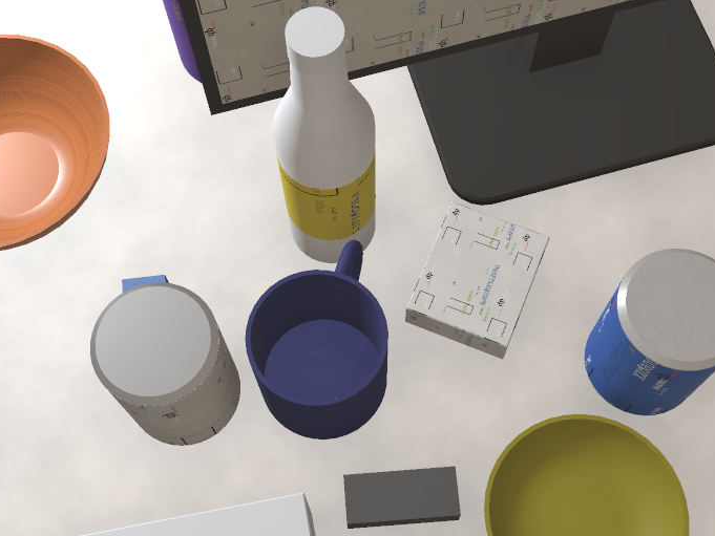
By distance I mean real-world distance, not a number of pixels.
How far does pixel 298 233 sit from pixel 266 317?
3.09 inches

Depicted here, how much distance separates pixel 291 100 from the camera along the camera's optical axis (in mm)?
575

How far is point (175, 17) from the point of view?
0.709 meters

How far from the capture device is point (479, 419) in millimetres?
684

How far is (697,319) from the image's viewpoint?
59.1cm

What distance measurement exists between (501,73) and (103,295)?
328 mm

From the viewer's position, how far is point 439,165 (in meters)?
0.755

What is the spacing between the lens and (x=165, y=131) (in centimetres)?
76.9

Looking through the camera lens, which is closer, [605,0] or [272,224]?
[605,0]

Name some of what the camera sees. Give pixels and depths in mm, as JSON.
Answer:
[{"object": "bowl", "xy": [586, 510], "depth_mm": 656}, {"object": "can", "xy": [166, 363], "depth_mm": 587}, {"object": "bottle", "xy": [324, 141], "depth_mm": 583}]

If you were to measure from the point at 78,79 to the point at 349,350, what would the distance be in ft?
0.892

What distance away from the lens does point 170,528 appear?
58.6 centimetres

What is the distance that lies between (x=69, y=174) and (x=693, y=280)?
43.3 centimetres

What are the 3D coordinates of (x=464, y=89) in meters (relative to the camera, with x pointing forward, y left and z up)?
(0.767, -0.078, 0.130)

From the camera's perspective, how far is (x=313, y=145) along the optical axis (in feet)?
1.921

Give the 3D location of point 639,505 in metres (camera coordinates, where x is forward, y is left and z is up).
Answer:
(0.655, -0.176, -0.148)

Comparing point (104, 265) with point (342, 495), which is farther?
point (104, 265)
